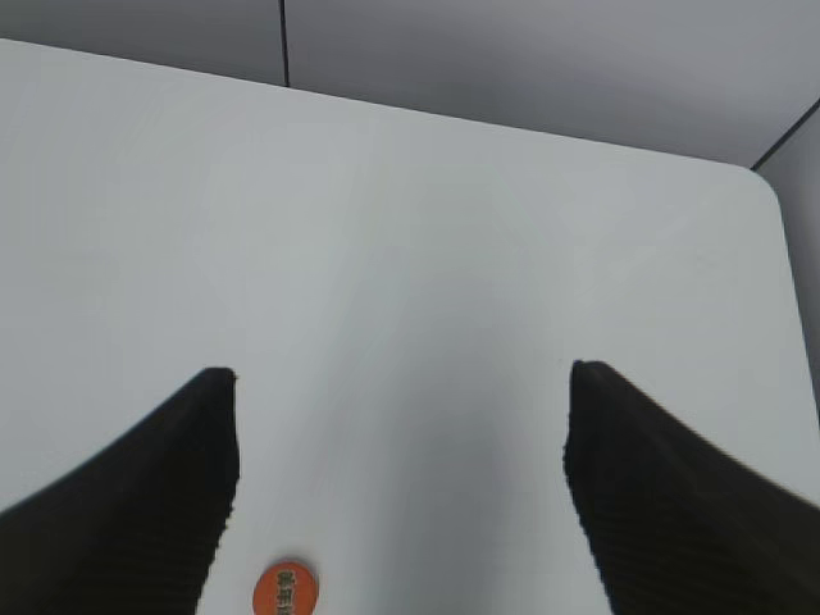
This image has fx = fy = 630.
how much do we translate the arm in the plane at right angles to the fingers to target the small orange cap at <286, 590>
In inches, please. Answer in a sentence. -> Shift it 2.1 inches to the left and 6.6 inches down.
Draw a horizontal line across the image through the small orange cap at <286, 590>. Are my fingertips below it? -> No.
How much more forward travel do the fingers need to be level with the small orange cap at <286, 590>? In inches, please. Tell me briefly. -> 4.0 inches in the pointing direction.
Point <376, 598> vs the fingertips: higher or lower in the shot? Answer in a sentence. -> In the shot, point <376, 598> appears lower than the fingertips.
